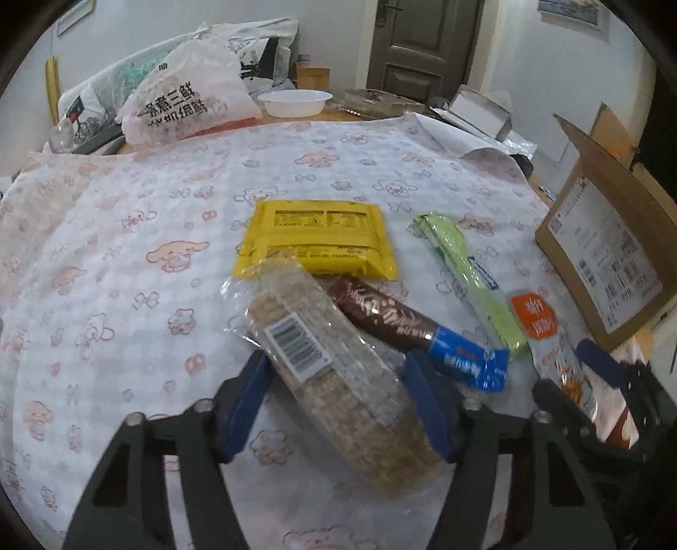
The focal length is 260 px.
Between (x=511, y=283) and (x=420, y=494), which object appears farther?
(x=511, y=283)

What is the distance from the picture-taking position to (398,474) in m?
0.088

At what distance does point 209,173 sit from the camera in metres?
0.242

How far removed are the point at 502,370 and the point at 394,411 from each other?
0.069 meters

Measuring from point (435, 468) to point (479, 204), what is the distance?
0.260 metres

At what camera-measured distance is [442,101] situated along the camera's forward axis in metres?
0.449

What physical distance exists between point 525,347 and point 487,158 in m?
0.332

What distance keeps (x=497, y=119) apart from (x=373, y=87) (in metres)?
1.710

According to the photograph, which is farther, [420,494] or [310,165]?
[310,165]

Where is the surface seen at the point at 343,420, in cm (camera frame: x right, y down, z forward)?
(0.2, 5.6, 9.8)

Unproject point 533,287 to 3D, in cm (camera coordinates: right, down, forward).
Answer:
(17.0, 0.1, 17.7)

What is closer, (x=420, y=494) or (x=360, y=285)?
(x=420, y=494)

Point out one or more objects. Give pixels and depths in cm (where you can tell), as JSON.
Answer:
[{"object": "clear-wrapped oat bar pack", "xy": [334, 372]}, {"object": "brown-and-blue bar", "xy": [415, 334], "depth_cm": 12.8}, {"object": "yellow packet", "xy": [317, 237], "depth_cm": 16.2}, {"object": "desk", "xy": [127, 254], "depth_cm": 16.2}, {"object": "green stick pack", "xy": [466, 275], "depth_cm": 16.3}]

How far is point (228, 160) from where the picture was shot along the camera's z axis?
0.855ft

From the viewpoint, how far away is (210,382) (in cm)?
11.5

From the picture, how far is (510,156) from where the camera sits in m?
0.302

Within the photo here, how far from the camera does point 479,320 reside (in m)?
0.152

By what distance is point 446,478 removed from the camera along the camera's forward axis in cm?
9.2
